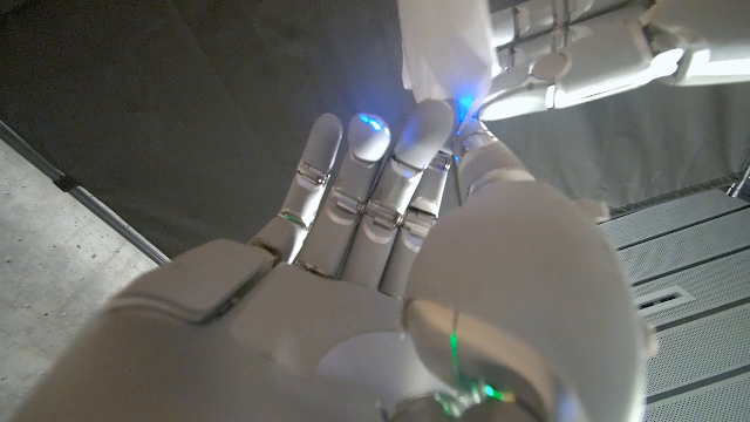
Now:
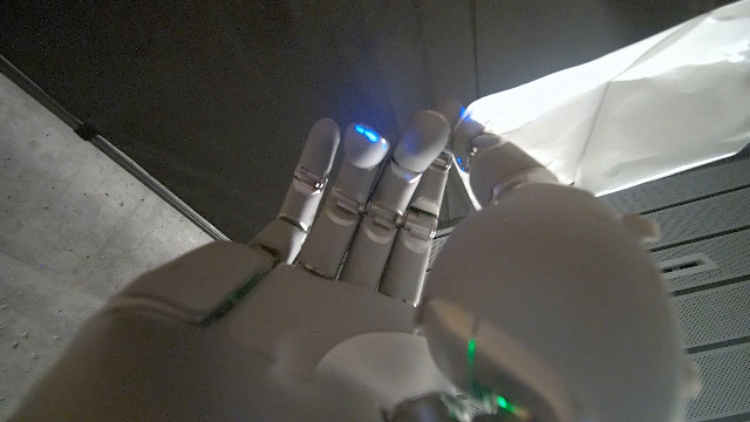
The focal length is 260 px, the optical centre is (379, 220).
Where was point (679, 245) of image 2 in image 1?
[655, 278]
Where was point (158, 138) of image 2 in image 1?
[141, 188]
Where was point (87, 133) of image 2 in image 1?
[67, 184]
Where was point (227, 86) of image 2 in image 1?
[215, 137]
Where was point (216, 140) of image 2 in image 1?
[200, 188]
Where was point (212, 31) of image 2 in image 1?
[204, 89]
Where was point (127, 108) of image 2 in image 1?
[112, 159]
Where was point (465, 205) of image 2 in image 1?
hidden
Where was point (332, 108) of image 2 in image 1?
hidden
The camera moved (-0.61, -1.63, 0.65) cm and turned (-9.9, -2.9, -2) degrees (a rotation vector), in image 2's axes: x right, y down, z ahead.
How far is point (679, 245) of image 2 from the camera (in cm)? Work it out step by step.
In image 1: (655, 278)
Lens distortion: small
Without the rotation = (655, 278) rotated by (9.9, 2.9, 2) degrees = (675, 244)
Parallax in x = 675 - 679 = -4 px, too small to triangulate
Depth: about 127.2 cm
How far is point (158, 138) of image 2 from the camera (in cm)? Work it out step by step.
In image 1: (141, 188)
Lens distortion: small
Without the rotation = (141, 188) rotated by (9.9, 2.9, 2) degrees = (158, 135)
Parallax in y = 135 - 138 = -3 px, too small to triangulate
Depth: about 53.5 cm
